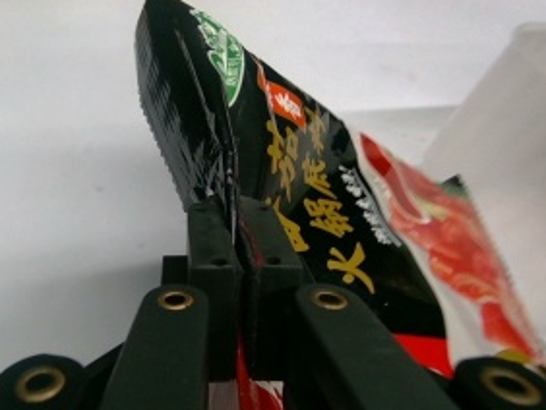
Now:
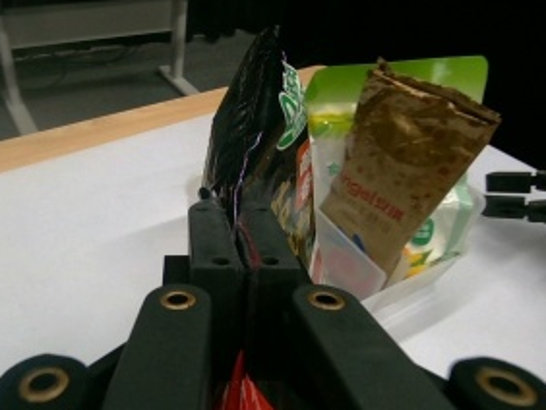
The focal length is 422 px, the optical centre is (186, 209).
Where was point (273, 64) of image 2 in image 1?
moved
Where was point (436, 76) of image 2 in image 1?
out of view
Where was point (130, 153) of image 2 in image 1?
[319, 10]
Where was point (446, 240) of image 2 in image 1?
out of view
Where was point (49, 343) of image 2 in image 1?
hidden
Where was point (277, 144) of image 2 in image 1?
moved
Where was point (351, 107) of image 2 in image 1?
out of view
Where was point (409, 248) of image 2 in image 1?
out of view
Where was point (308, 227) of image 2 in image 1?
moved
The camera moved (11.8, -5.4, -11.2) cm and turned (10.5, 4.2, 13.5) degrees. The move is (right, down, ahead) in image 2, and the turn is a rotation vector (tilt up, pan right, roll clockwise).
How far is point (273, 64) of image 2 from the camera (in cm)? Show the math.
Match in image 1: it moved, so can't triangulate
Depth ≈ 13.3 cm
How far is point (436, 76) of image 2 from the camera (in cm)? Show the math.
Match in image 1: out of view, so can't triangulate
Depth ≈ 31.7 cm
